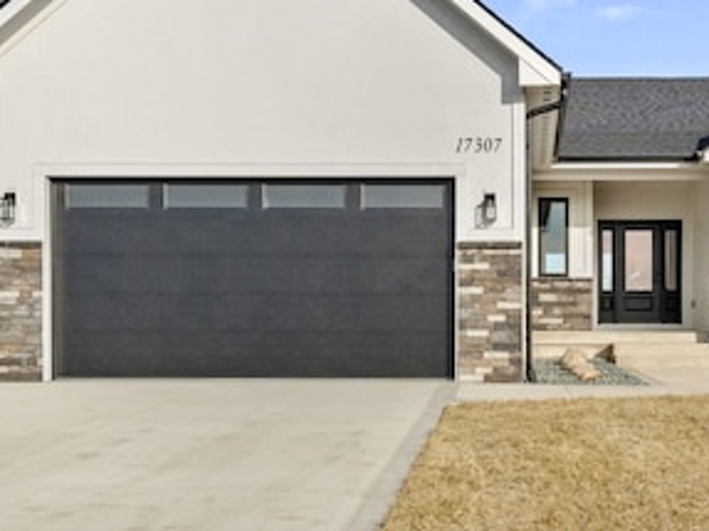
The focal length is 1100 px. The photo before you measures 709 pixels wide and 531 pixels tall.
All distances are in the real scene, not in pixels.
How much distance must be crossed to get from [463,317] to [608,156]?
621cm

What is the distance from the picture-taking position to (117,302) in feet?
49.2

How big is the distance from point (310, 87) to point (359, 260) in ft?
7.85

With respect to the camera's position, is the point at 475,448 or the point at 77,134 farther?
the point at 77,134

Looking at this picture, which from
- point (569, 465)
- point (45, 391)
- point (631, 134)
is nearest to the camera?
point (569, 465)

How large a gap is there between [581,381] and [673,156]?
5.92m

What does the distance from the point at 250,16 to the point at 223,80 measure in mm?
923

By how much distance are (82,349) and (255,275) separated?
263cm

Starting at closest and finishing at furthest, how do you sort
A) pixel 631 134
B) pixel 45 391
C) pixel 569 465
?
pixel 569 465 → pixel 45 391 → pixel 631 134

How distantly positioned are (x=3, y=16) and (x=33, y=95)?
3.60 feet

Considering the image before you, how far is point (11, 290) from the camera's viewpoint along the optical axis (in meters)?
14.8

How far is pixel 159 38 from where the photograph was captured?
1450cm

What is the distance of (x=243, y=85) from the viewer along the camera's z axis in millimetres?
14481

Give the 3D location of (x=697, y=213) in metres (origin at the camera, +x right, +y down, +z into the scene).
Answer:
(6.30, -0.96, 20.17)

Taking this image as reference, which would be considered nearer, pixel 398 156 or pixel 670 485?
pixel 670 485

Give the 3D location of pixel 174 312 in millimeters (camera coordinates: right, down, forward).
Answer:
(-2450, 631, 14904)

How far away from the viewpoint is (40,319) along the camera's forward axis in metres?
14.9

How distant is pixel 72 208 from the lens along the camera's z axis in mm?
14998

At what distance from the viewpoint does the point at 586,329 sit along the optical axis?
19980 mm

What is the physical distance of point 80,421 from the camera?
1123cm

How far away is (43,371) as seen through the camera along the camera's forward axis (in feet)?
48.8

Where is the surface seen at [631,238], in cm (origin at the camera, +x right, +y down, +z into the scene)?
(526, -53, 2091)
